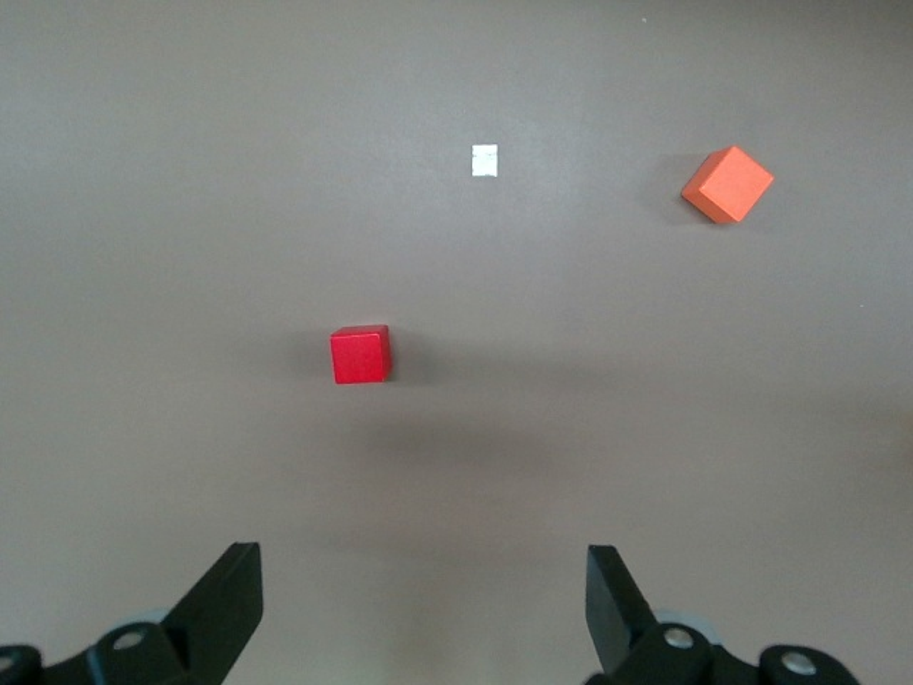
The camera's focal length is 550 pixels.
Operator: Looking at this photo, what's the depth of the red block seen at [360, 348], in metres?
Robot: It's roughly 0.535 metres from the lens.
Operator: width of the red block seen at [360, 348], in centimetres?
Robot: It measures about 5.5 centimetres.
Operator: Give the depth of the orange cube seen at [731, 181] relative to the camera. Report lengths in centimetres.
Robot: It's roughly 49.4 centimetres from the lens.
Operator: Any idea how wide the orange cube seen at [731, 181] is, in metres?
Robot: Somewhere near 0.057 metres.
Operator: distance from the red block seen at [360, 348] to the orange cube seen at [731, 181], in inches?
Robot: Around 14.7 inches.
